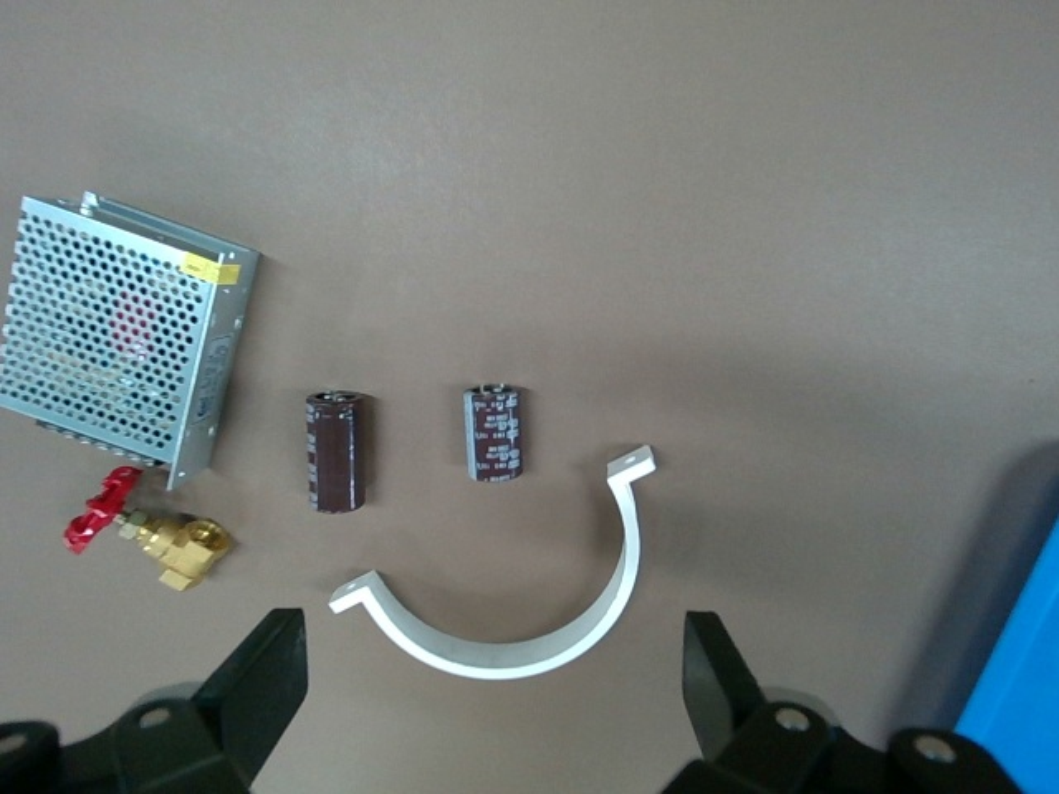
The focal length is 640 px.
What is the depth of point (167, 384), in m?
0.321
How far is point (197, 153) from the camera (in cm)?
33.2
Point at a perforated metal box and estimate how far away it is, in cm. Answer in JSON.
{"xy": [126, 301], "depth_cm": 31.3}
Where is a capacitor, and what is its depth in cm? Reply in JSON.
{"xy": [490, 409], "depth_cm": 32.7}
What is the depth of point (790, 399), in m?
0.345
